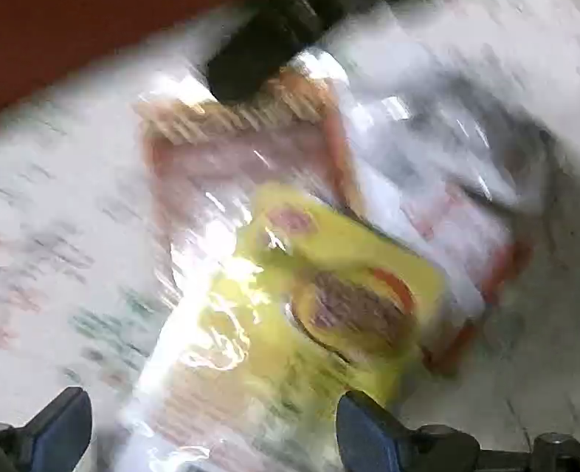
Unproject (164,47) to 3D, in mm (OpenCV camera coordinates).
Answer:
(-61, -95, 259)

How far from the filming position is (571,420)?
0.567ft

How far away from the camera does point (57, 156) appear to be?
22.2 cm

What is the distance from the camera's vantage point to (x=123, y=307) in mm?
187

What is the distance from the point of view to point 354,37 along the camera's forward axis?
0.269 metres

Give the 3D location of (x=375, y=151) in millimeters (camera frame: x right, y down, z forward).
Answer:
(36, -35, 226)

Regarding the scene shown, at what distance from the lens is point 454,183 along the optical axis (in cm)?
22.1

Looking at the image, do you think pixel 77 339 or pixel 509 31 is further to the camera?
pixel 509 31

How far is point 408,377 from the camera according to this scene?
0.593ft

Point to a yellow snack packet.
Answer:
[282, 336]

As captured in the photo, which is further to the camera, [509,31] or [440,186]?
[509,31]

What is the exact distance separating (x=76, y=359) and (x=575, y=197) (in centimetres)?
21.6

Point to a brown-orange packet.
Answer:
(246, 158)

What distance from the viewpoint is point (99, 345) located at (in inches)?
7.14

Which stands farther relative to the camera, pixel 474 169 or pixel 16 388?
pixel 474 169

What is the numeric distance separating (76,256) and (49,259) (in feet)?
0.038

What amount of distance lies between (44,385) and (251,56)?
0.131 m

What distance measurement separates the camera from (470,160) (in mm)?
227

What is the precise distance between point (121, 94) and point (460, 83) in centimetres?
16.1
